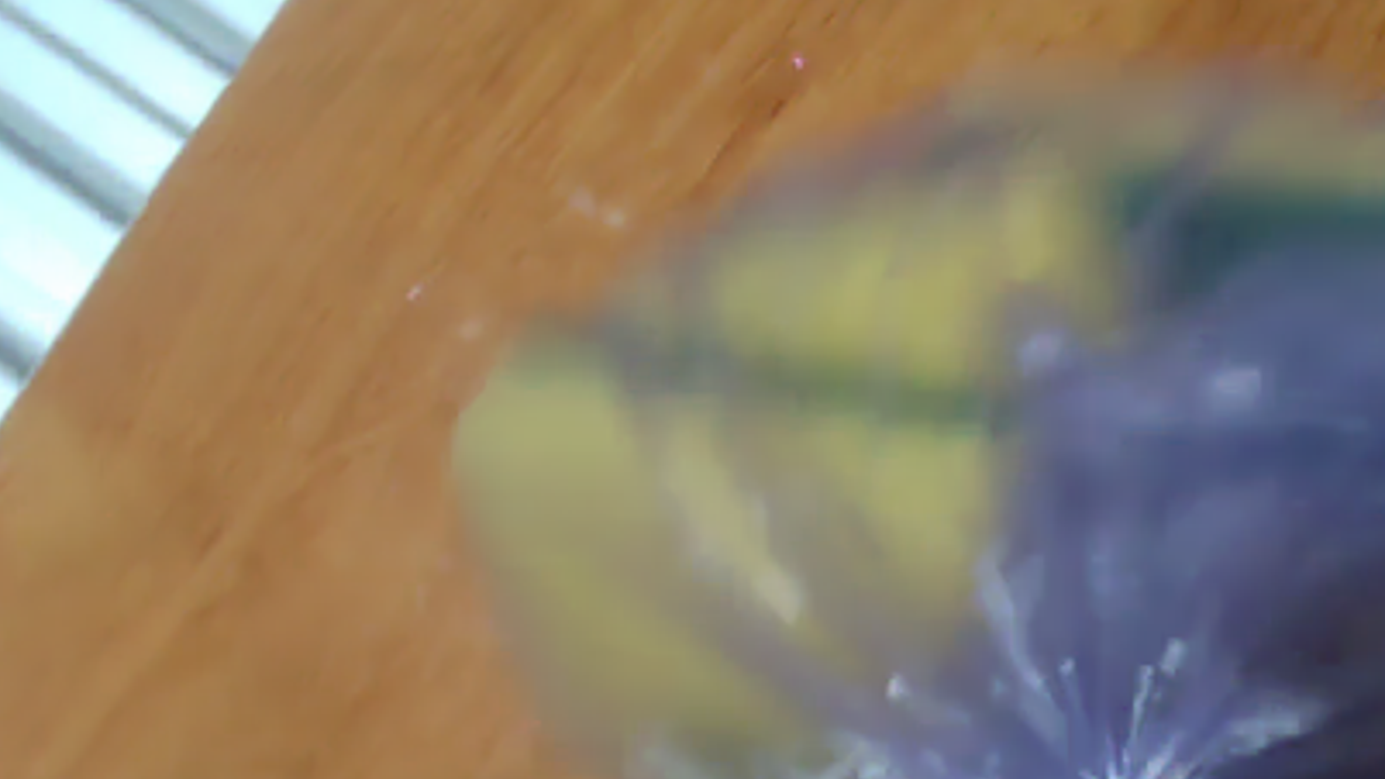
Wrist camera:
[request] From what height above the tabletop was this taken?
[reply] The camera is 36.5 centimeters above the tabletop.
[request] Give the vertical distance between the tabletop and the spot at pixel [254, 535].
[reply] The spot at pixel [254, 535] is 0.0 centimeters above the tabletop.
